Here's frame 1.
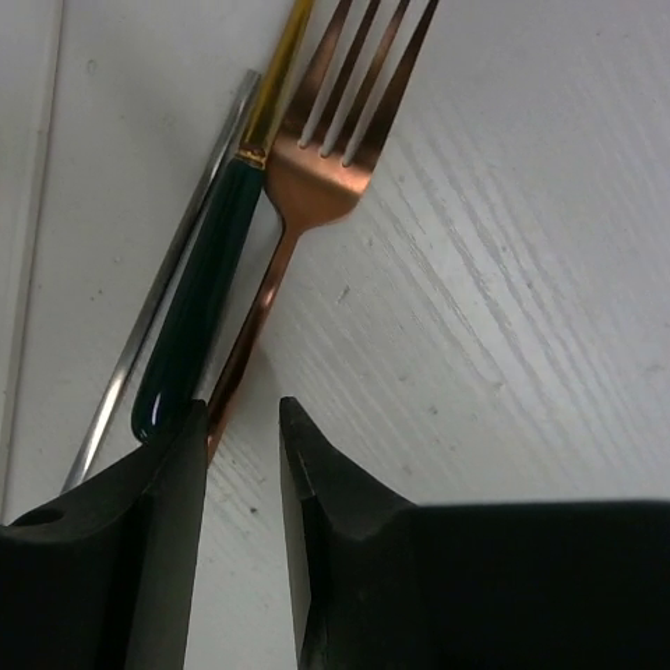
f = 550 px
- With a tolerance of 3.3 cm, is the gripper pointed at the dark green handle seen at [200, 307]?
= yep
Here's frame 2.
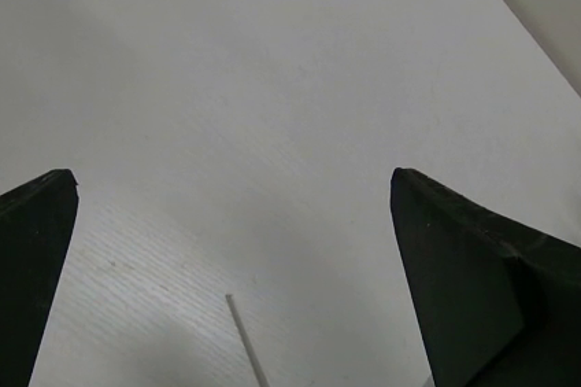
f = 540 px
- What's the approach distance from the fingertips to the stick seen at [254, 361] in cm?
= 0.5
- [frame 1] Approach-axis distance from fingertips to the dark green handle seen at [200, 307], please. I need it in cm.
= 2.3
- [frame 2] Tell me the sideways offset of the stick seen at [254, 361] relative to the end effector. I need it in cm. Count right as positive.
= +0.8
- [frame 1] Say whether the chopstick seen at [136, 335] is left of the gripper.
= yep
